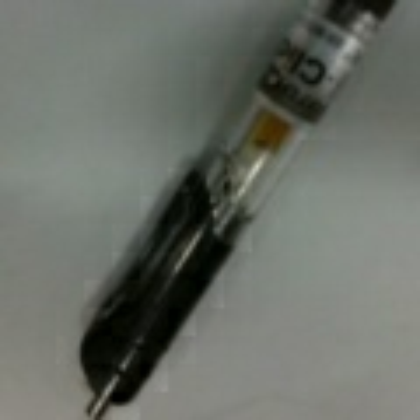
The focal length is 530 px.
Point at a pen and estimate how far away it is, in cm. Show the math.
Position in the image: (204, 218)
Edges: (191, 175), (252, 216)
Size in pixels = √((252 - 191)² + (216 - 175)²) = 73 px
Actual size ≈ 1.3 cm
Depth = focal length · actual size / size in pixels = 530 · 1.3 / 73 = 9.4 cm
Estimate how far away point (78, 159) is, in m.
0.101
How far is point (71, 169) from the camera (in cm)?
10.1
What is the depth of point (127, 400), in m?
0.109
